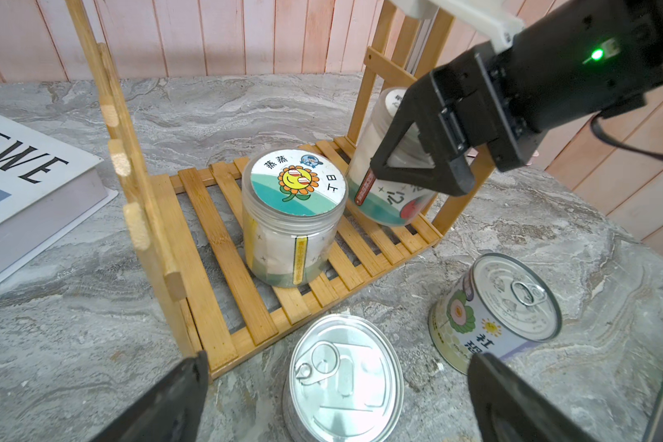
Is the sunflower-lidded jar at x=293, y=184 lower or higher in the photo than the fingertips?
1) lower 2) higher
2
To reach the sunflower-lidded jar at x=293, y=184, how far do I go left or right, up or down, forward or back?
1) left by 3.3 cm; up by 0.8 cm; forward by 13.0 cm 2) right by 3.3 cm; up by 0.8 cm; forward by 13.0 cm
1
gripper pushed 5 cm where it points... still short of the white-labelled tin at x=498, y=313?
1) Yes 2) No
1
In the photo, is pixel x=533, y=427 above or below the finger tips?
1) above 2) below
2
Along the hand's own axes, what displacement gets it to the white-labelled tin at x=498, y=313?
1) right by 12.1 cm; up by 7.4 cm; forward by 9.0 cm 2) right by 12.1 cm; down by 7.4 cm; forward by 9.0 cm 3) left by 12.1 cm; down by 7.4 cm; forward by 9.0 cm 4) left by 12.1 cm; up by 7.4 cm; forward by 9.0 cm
2
